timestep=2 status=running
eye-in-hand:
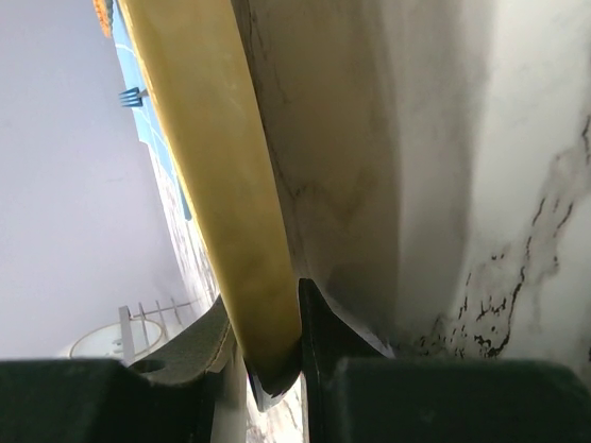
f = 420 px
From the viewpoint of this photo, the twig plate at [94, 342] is 0.603 meters away.
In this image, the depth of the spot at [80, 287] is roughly 0.708 meters.
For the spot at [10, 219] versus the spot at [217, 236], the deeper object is the spot at [10, 219].
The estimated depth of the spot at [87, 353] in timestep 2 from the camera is 0.579 meters.
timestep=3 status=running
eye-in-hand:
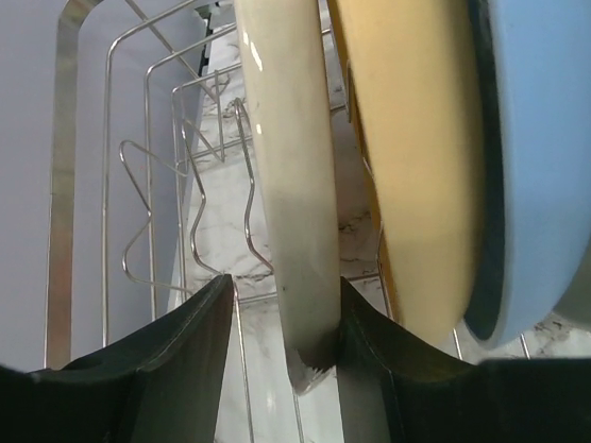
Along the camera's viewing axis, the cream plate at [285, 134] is 0.089 meters out.
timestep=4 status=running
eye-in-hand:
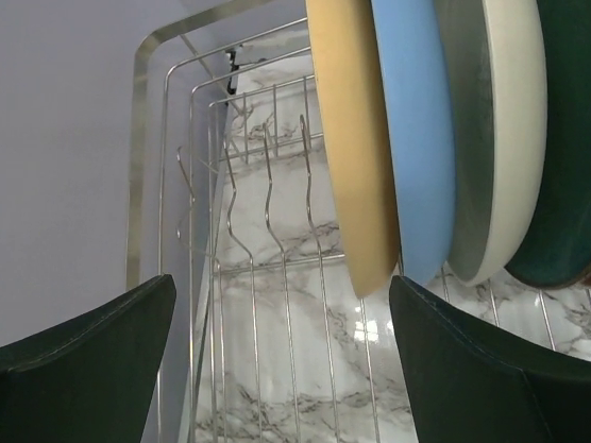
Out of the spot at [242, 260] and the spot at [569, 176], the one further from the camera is the spot at [242, 260].
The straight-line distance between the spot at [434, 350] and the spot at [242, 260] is 0.296 meters.
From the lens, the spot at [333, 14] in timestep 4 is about 0.167 meters away.
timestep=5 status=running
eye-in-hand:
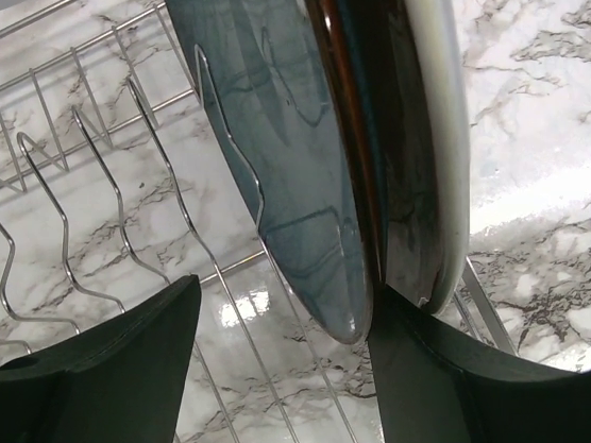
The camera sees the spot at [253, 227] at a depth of 0.266 meters.
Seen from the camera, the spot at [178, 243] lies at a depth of 0.268 meters.
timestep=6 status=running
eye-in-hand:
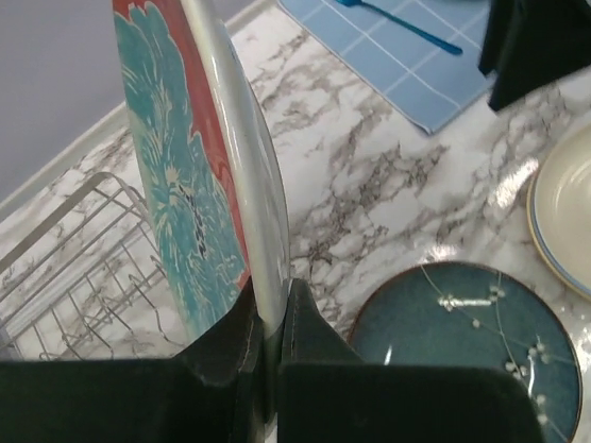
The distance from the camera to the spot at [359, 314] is 0.414 meters.
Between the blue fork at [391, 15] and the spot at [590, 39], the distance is 0.347 meters.
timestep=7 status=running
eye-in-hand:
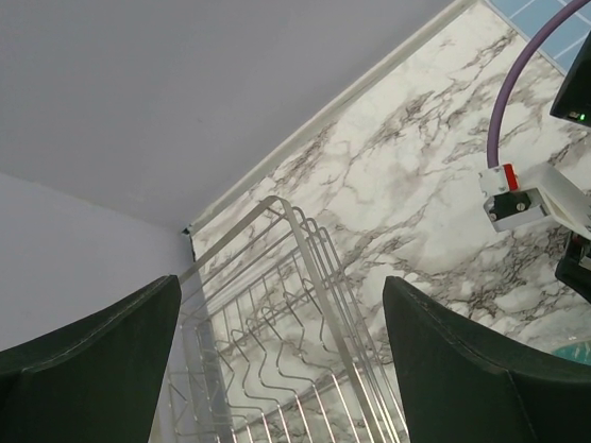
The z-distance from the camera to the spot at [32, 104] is 0.487 meters.
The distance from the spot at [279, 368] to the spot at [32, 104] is 0.433 meters.
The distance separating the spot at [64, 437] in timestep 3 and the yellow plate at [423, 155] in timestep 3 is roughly 0.072 meters.
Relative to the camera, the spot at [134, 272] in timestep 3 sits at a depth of 0.305 meters.
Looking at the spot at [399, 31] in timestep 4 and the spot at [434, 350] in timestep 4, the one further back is the spot at [399, 31] in timestep 4.
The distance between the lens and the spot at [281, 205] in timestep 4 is 0.387 meters.
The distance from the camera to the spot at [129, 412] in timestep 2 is 0.041 meters.
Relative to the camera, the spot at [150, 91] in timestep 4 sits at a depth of 0.368 meters.
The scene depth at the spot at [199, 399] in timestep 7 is 0.563 meters.
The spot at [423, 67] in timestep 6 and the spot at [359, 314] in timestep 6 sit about 0.320 meters from each other.
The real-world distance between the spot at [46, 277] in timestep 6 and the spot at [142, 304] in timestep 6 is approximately 0.143 meters.
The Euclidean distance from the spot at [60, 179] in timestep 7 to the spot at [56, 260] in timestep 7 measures 0.121 meters.
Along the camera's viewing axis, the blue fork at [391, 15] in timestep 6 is 0.552 meters out.
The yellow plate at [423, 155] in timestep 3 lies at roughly 0.080 meters from the camera.
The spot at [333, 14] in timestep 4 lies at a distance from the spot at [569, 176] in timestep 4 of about 0.121 meters.
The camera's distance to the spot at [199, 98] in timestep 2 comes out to 0.071 meters.
